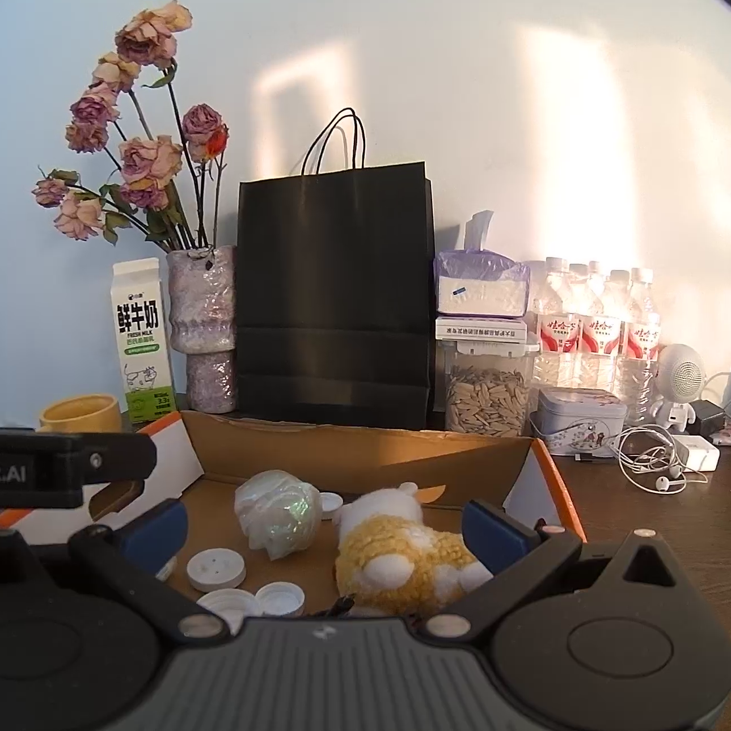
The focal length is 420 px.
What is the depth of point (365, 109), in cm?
50.9
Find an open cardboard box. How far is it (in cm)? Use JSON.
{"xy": [359, 448], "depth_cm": 35.2}
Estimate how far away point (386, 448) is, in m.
0.346
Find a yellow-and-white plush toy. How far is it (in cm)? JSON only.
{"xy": [402, 556], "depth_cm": 20.4}
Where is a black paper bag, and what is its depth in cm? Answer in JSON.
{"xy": [334, 300], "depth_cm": 50.4}
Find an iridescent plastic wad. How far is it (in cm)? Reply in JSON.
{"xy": [278, 519], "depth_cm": 27.0}
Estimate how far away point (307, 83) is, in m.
0.519
